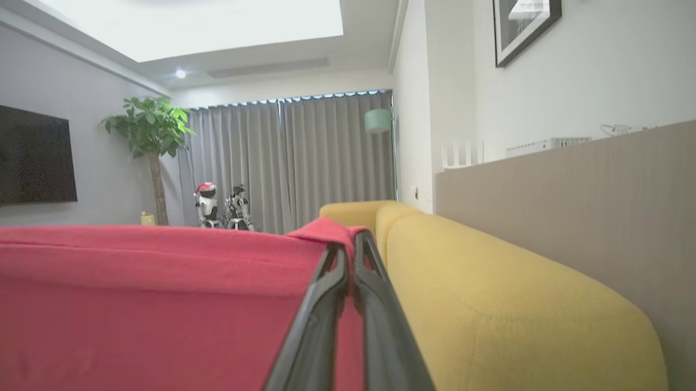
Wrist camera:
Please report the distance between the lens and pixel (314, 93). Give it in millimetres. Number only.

3533

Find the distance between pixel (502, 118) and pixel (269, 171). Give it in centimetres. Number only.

301.5

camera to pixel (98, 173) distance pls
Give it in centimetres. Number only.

252.4

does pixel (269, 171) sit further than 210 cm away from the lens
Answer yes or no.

yes

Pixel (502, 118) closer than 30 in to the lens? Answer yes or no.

no

